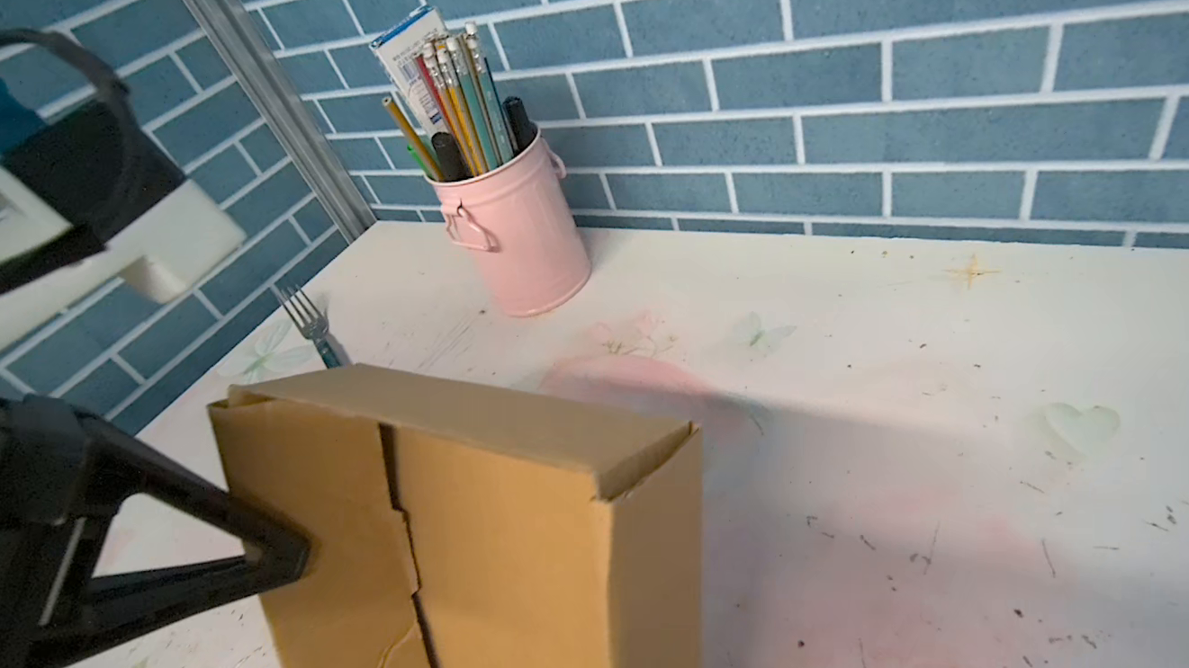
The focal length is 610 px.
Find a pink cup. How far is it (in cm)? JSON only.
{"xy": [508, 213], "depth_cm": 45.9}
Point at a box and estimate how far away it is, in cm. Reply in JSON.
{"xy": [483, 621], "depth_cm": 26.0}
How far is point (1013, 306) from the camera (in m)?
0.390
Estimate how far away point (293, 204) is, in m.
0.710
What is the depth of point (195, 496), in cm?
19.4
